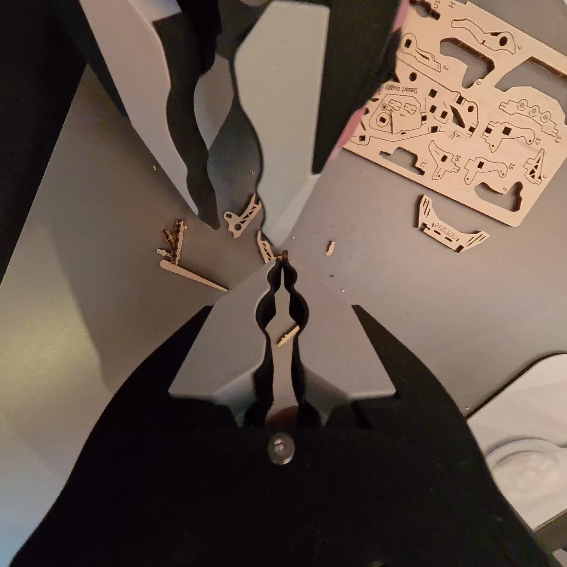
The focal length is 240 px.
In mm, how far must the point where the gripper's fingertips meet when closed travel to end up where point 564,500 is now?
385

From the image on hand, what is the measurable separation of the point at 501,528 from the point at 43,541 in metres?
0.080

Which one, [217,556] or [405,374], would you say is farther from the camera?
[405,374]

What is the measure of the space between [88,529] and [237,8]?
212 millimetres

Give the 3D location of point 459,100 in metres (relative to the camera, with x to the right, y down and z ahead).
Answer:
(0.108, -0.112, 0.146)

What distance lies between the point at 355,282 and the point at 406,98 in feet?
0.395

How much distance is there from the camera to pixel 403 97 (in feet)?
0.478

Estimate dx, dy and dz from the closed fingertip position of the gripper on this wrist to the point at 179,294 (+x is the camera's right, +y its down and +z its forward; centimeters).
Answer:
(-8.3, 2.3, 3.6)

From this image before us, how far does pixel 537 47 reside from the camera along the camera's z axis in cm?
13.7

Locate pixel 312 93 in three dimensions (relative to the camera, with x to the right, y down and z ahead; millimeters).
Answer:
(8, -52, 64)

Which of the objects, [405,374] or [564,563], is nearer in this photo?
[405,374]

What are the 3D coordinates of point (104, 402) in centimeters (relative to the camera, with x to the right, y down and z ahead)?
(-16.5, 11.0, 22.0)

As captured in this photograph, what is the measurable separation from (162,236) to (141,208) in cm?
2.3

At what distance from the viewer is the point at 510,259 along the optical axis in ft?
0.581

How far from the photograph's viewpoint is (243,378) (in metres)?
0.067

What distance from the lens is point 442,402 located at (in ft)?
0.204

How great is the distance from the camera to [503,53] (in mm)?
138

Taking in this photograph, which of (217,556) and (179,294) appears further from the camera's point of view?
(179,294)

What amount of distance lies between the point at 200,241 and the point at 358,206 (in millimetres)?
117

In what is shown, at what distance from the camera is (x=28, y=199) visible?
6.65 inches

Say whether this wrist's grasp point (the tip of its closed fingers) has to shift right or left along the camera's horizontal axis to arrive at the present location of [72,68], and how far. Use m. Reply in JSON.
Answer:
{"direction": "left", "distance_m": 0.130}

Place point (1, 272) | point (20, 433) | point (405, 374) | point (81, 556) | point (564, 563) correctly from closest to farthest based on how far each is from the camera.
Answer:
point (81, 556) → point (405, 374) → point (1, 272) → point (20, 433) → point (564, 563)

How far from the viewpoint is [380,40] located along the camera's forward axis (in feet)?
0.171

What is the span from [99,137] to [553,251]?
32.8 cm

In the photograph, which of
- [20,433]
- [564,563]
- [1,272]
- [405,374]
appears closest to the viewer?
[405,374]

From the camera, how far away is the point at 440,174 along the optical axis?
0.158 metres

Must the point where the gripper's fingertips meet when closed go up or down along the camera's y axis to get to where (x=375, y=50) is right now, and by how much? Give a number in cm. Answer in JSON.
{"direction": "up", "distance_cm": 3.8}
